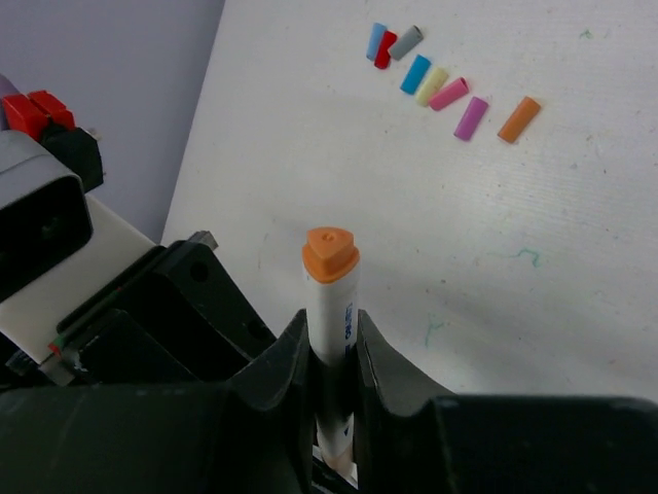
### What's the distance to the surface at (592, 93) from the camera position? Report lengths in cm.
25.1 cm

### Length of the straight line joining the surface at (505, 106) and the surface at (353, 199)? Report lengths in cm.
15.0 cm

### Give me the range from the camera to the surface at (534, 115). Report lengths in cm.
27.4 cm

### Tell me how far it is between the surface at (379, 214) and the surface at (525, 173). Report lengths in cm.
12.4 cm

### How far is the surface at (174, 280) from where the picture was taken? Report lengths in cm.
14.7 cm

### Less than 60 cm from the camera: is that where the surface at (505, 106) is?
Yes

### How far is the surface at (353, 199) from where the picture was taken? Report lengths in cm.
37.9 cm

